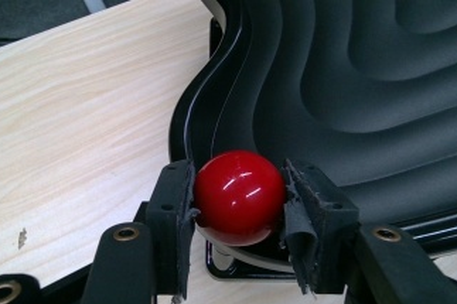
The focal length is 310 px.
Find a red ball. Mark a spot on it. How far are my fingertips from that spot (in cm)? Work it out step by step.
Where the fingertips would meet: pixel (237, 190), depth ~ 11.4 cm
Red ball: pixel (239, 195), depth ~ 9.0 cm
Ahead = object depth - fingertip depth = 9.0 - 11.4 = -2.4 cm
Right of the fingertips ~ -0.1 cm
Down from the fingertips ~ 0.0 cm
Straight-line distance = sqrt(ahead**2 + right**2 + down**2) = sqrt((-2.4)**2 + (-0.1)**2 + 0.0**2) = 2.4 cm
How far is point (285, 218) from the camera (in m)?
0.088
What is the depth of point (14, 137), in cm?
27.7
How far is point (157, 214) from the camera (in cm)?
7.3
